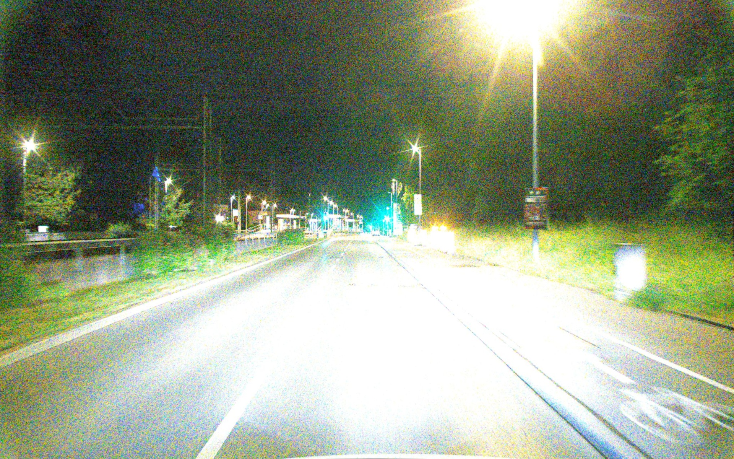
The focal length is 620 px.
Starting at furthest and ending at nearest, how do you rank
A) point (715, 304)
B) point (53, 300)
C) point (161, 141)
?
point (161, 141) > point (53, 300) > point (715, 304)

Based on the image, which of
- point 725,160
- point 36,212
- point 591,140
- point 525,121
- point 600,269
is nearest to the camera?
point 600,269

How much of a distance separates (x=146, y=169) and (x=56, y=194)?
1619 cm

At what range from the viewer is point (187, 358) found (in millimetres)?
7130

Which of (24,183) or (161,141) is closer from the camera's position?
(24,183)

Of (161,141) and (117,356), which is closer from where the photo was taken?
(117,356)

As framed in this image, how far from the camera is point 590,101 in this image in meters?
48.6

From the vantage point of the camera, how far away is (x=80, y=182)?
150ft

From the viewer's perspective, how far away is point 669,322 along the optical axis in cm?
922

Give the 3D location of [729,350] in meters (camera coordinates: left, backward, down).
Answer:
(-4.14, -7.18, 1.38)

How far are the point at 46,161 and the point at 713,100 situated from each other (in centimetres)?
4144

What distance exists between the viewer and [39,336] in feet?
24.6

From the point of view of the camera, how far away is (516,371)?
6733mm

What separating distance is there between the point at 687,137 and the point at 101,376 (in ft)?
49.6

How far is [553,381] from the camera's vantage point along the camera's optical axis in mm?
5948

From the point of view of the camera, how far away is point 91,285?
43.0ft

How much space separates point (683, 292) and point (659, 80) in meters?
21.7

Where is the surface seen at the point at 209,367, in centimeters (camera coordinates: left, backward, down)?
(178, -671, 147)

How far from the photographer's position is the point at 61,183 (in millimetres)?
43335

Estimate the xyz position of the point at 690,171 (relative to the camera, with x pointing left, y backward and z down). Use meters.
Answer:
(-8.53, -16.57, -1.39)

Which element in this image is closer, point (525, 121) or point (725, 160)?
point (725, 160)

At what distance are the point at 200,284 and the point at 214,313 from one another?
446cm

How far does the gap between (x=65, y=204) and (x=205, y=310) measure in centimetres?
3739
